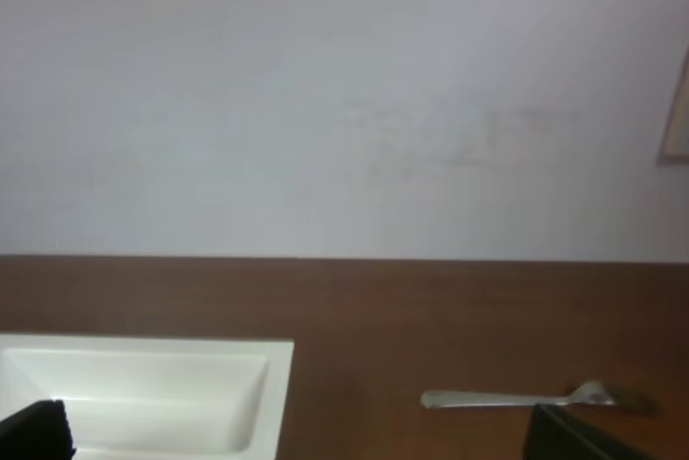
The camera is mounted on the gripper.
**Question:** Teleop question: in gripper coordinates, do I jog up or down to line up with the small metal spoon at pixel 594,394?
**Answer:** down

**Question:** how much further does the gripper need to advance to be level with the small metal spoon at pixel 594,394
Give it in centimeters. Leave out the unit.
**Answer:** 23.6

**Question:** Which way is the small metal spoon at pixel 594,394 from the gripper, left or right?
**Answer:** right

